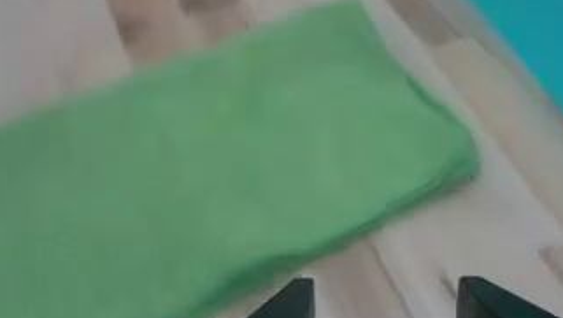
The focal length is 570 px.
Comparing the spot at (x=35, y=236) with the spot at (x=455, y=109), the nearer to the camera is the spot at (x=35, y=236).
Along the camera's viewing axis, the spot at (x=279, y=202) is 29.2 cm out.
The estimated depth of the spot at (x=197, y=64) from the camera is 35.0 cm.
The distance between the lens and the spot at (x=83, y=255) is 27.3 cm.
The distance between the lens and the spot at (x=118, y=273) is 26.8 cm.
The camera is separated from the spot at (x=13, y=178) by 30.0 cm.
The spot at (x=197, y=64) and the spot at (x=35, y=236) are 13.5 cm apart.
